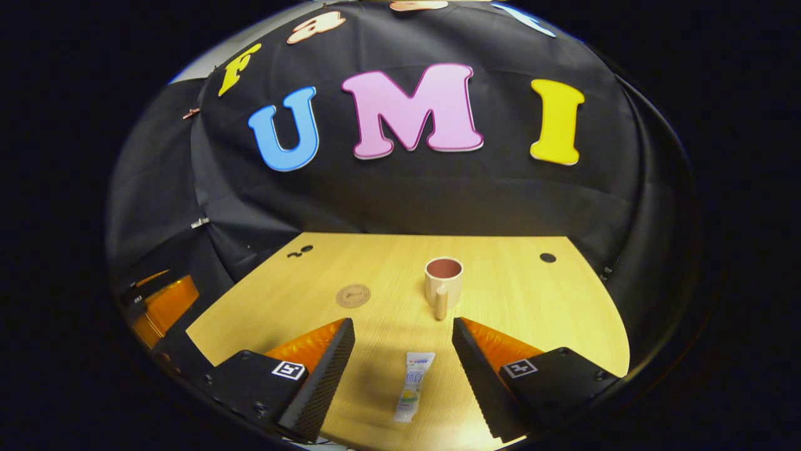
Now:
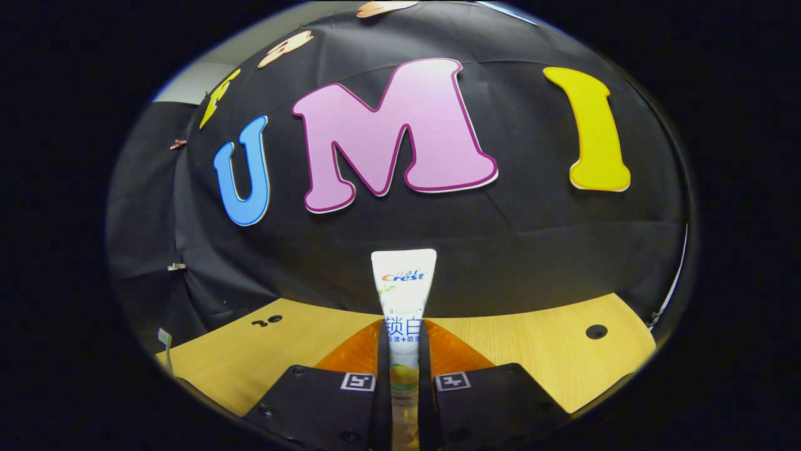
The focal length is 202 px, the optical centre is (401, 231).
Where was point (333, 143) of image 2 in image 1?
[379, 114]
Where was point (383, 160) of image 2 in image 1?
[414, 129]
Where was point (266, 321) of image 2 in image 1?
[300, 251]
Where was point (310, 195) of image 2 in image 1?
[359, 146]
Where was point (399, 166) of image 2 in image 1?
[424, 134]
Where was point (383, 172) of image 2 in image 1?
[413, 136]
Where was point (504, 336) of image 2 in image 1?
[483, 246]
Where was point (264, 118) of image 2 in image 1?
[312, 88]
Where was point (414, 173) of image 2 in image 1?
[433, 138]
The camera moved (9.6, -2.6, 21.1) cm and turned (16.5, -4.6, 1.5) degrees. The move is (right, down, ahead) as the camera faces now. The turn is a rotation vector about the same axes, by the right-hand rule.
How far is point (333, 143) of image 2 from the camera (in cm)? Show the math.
Match in image 1: (379, 114)
Lens distortion: too large to triangulate
Estimated depth ≈ 31.9 cm
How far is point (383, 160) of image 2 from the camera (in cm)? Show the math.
Match in image 1: (414, 129)
Lens distortion: too large to triangulate
Estimated depth ≈ 31.3 cm
